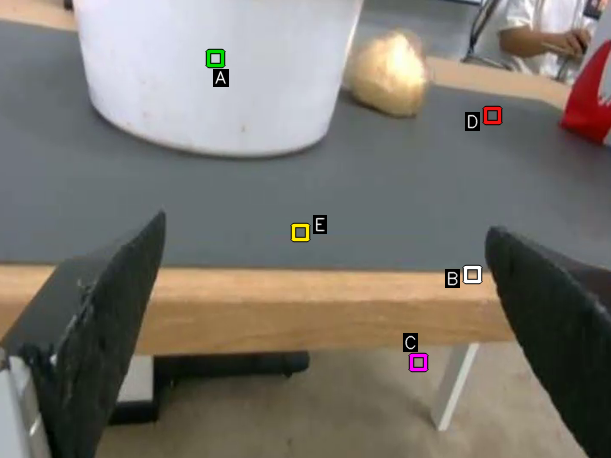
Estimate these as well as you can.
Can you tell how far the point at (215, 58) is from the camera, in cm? 25.2 centimeters
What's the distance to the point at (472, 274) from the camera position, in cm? 24.2 centimeters
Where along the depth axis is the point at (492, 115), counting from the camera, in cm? 54.0 centimeters
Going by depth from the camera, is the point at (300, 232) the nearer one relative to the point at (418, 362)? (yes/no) Yes
